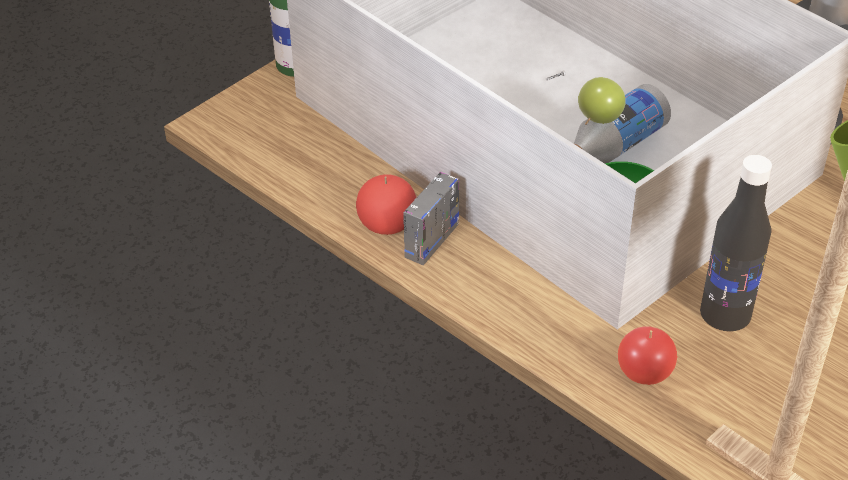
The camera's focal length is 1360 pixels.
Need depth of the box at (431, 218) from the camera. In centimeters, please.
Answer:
about 162 centimeters
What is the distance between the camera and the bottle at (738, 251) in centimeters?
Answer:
about 149 centimeters
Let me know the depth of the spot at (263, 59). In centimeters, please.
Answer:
about 304 centimeters
